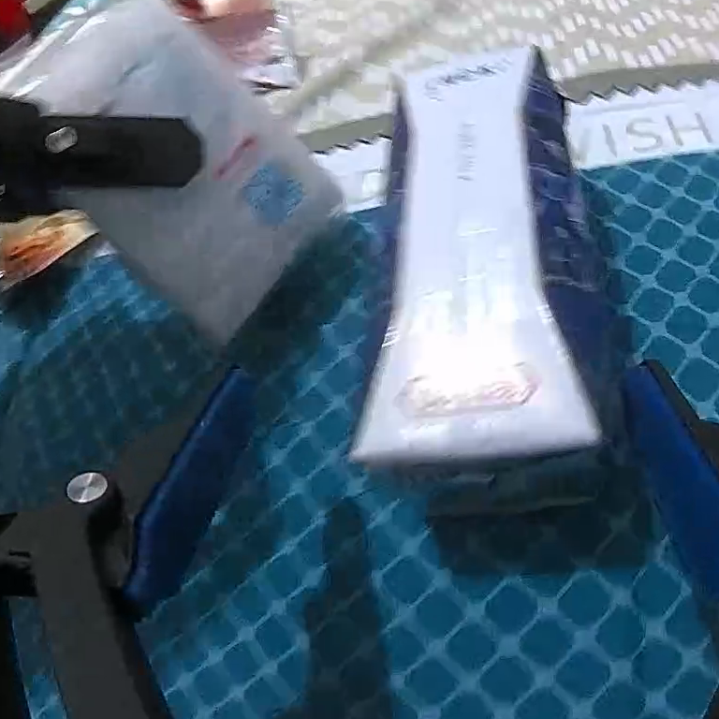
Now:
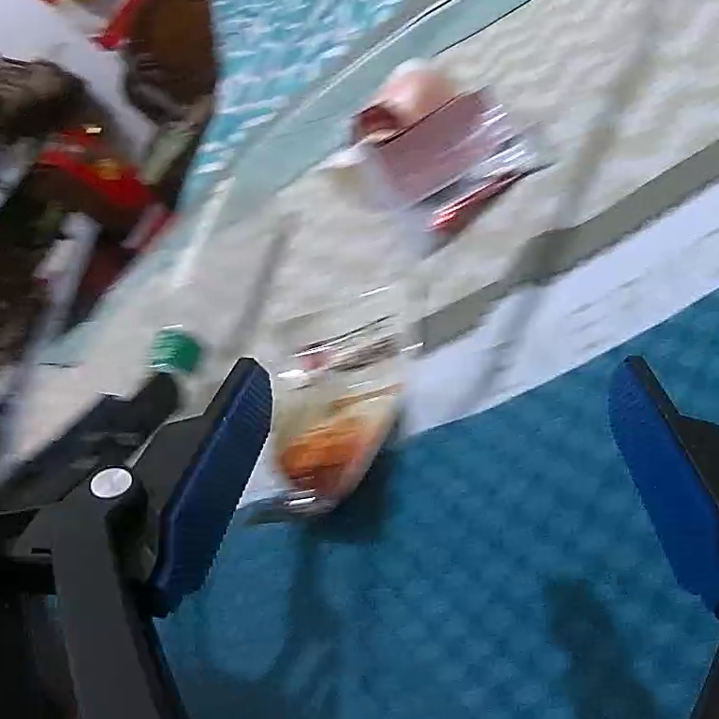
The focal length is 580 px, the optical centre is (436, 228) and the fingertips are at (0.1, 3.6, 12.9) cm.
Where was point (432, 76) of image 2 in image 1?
out of view
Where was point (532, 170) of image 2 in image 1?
[283, 87]
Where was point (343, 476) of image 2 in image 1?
[30, 266]
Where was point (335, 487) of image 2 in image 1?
[21, 271]
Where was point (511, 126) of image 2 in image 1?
[284, 48]
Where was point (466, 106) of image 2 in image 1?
[261, 19]
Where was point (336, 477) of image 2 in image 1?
[25, 266]
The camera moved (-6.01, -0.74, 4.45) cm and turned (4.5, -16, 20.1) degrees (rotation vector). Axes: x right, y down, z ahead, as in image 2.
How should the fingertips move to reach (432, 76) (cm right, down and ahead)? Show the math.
Same point in image 1: out of view, so can't triangulate
Depth by eye ≈ 34.2 cm
Right of the camera ≈ -0.2 cm
Down from the camera ≈ -9.2 cm
From the fingertips = (right, down, depth) - fingertips = (-0.2, -9.2, 34.2) - (0.1, 3.6, 12.9) = (-0.3, -12.8, 21.3) cm
Between the fingers? no
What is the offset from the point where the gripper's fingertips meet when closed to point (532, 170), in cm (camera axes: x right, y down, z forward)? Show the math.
Same point in image 1: (283, 87)
Lens distortion: too large to triangulate
Depth by eye ≈ 27.6 cm
Right of the camera = (x - centre x) * depth / focal length = (532 - 436) * 27.6 / 580 = 4.6 cm
Down from the camera = (y - centre y) * depth / focal length = (170 - 228) * 27.6 / 580 = -2.8 cm
From the fingertips = (right, down, depth) - fingertips = (4.6, -2.8, 27.6) - (0.1, 3.6, 12.9) = (4.5, -6.4, 14.7) cm
Between the fingers? no
